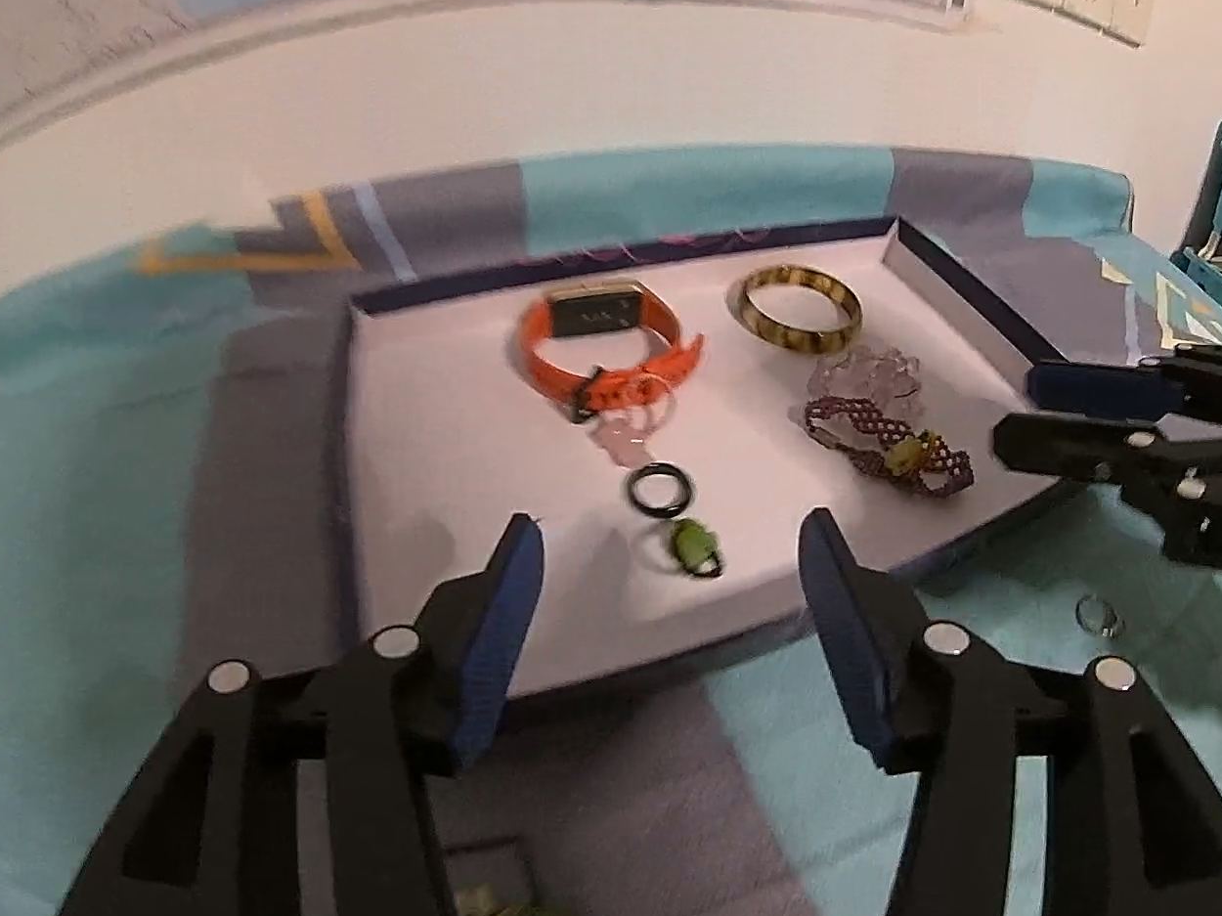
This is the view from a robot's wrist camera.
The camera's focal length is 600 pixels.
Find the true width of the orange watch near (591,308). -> 0.068 m
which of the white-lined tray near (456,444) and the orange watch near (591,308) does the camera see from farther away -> The orange watch
